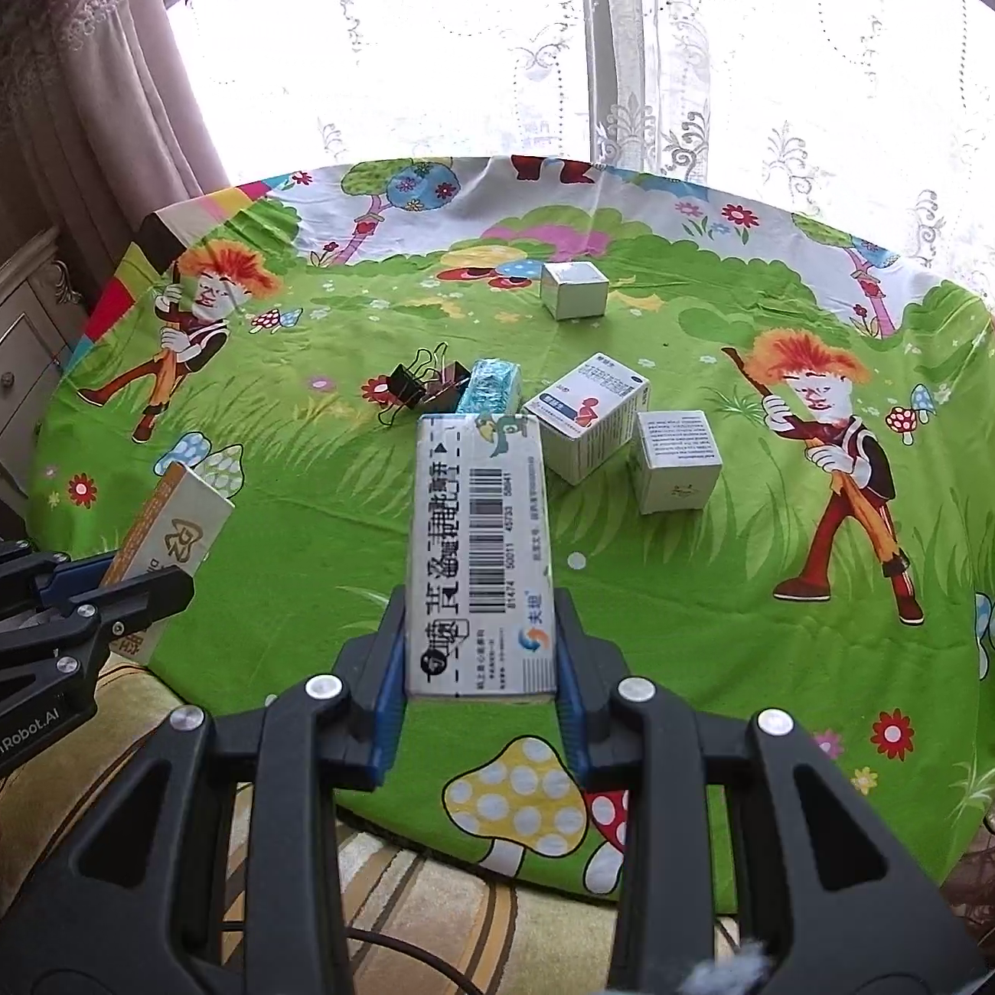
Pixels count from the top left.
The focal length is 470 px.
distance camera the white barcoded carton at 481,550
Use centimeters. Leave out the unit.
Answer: 10.6
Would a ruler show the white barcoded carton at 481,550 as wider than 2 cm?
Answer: Yes
